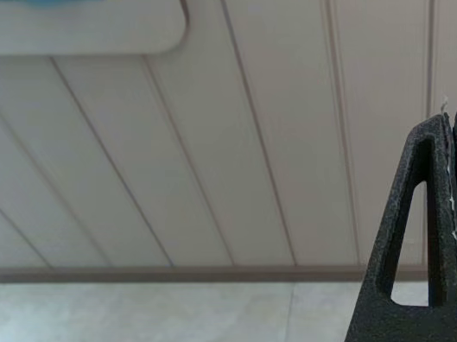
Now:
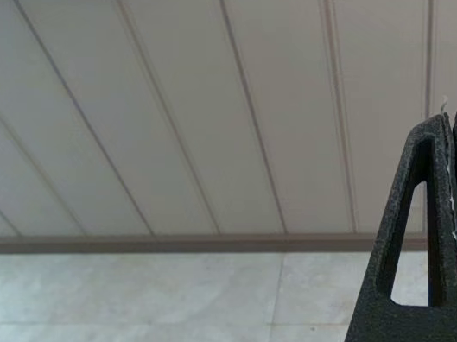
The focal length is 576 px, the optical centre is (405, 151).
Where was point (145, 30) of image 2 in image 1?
[174, 97]
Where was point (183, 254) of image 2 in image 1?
[200, 284]
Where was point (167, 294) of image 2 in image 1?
[186, 322]
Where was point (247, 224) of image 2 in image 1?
[260, 257]
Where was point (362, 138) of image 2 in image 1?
[367, 185]
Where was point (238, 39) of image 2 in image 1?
[257, 104]
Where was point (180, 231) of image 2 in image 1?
[197, 263]
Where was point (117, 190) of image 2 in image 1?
[141, 228]
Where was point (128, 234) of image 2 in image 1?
[149, 266]
